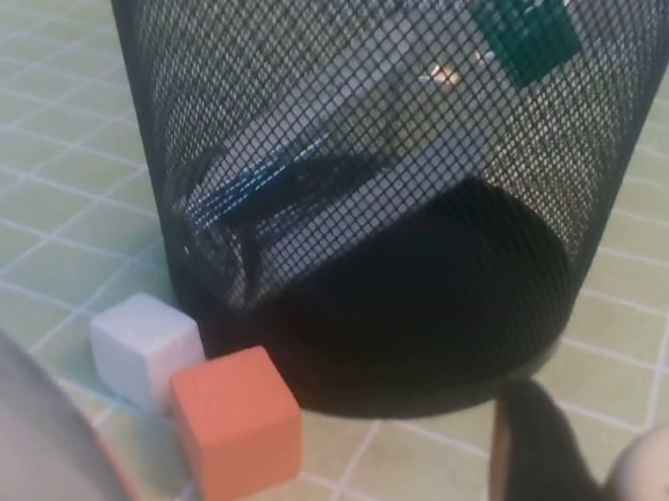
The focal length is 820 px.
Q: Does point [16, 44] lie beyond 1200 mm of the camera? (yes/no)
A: no
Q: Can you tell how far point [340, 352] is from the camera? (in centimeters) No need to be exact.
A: Its depth is about 35 cm.
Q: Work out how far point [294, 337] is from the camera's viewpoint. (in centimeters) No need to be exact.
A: 35 cm, roughly.
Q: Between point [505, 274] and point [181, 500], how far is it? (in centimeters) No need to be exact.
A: About 15 cm, straight-line.
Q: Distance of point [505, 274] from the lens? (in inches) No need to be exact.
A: Depth: 13 in.
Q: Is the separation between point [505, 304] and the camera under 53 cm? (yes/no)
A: yes
